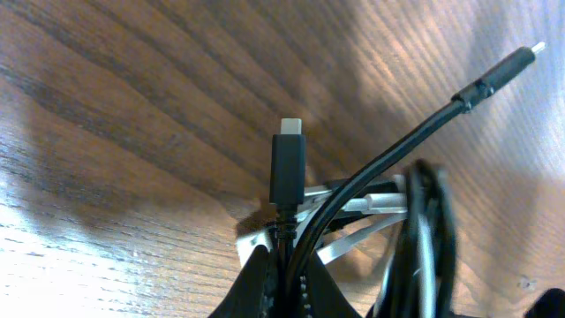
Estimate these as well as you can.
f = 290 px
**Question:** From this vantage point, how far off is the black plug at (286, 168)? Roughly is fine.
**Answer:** about 9 cm

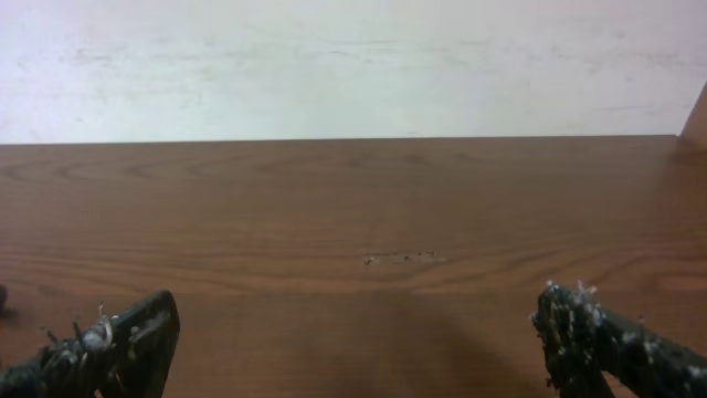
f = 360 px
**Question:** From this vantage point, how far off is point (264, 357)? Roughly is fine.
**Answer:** about 27 cm

